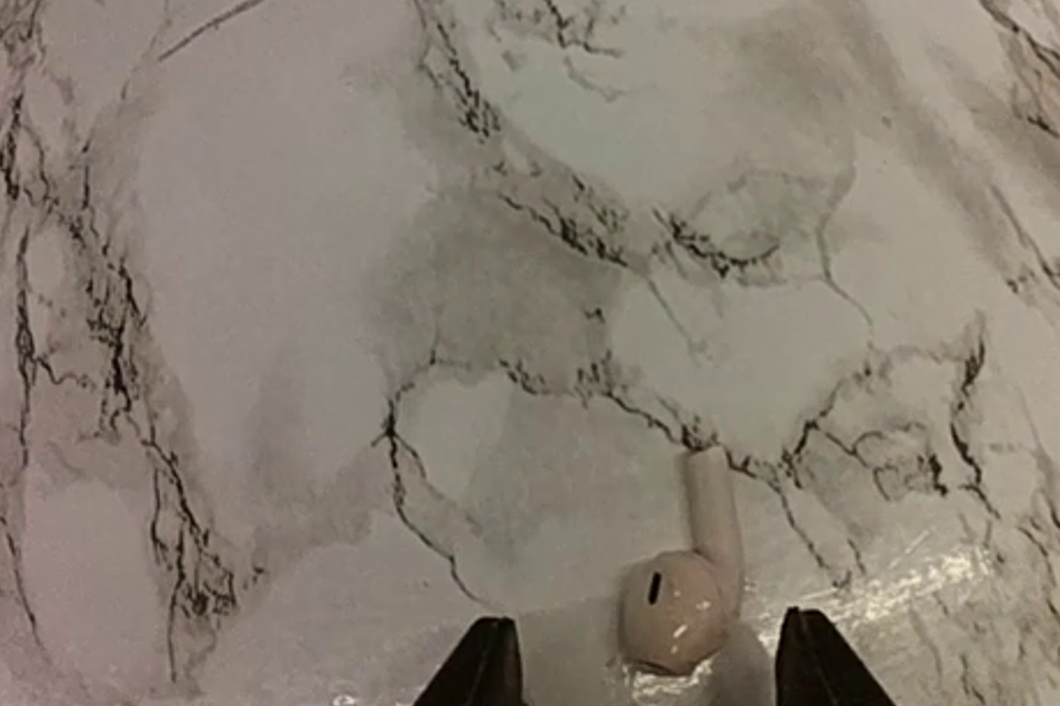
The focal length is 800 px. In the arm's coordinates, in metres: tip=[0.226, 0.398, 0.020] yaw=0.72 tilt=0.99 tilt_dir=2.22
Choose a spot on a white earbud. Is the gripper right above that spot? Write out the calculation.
White earbud: at (681, 596)
Where the gripper would land: (652, 654)
Error right in the image ≈ 0.004 m
Error up in the image ≈ 0.008 m
Image right, in the arm's axes = (cos(yaw), sin(yaw)) = (cos(0.72), sin(0.72)) = (0.752, 0.659)
Image up, in the arm's axes = (-sin(yaw), cos(yaw)) = (-0.659, 0.752)
Move = error right × image right + error up × image up = 0.004 × (0.752, 0.659) + 0.008 × (-0.659, 0.752) = (-0.002, 0.009) m
New position = tip + move = (0.226, 0.398) + (-0.002, 0.009) = (0.224, 0.407) m
Distance to move = √((-0.002)² + 0.009²) = 0.009 m
Lined up (within 0.02 m)? 0.009 < 0.02, so yes
